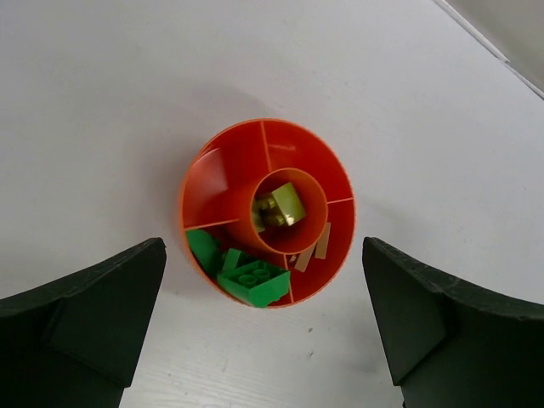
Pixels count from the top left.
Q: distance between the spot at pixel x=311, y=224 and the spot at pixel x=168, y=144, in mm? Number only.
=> 164
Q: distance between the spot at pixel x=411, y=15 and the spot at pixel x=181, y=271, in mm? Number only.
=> 459
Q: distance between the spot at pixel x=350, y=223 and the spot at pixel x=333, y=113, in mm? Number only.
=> 168
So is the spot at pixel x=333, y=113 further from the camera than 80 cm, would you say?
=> no
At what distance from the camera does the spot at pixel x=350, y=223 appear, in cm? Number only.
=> 29.1
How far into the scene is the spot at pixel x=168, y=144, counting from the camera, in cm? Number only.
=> 32.3
